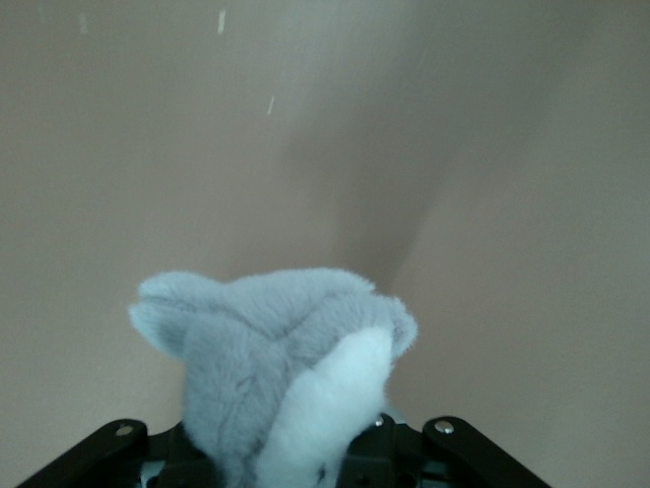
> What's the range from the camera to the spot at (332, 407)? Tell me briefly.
Roughly 11.8 centimetres from the viewpoint.
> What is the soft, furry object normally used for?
It looks like a stuffed toy, which is normally used for play, cuddling or decoration.
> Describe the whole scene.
A fuzzy grey and white plush toy is at the bottom of the view, between the black jaws of a gripper. Behind it is a plain greyish-beige surface with a soft shadow and a few small light streaks near the top.
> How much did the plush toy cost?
I can't tell from the photo how much the plush toy cost.
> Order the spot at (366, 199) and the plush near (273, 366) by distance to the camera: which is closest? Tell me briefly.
The plush near (273, 366) is in front.
